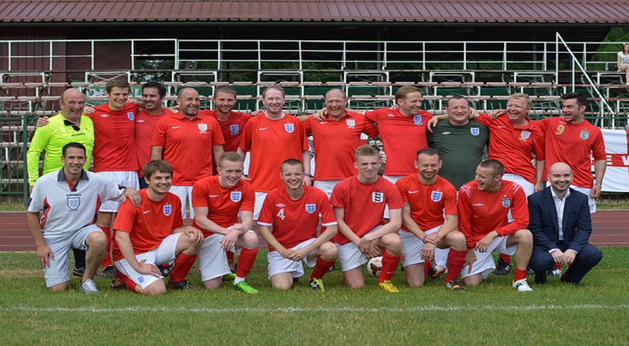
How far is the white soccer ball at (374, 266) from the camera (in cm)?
725.0
